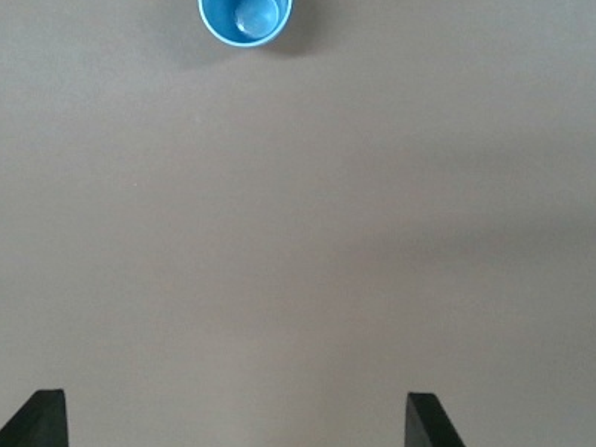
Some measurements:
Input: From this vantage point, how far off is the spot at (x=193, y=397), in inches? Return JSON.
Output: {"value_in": 26.1}
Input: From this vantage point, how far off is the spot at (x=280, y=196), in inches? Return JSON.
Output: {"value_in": 24.1}
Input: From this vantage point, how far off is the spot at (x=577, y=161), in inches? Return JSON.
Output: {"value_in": 23.7}
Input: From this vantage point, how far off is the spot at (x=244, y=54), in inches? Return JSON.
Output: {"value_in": 22.8}
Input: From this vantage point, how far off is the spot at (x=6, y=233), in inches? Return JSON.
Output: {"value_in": 24.4}
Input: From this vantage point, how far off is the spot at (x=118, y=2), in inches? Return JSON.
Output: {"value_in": 22.3}
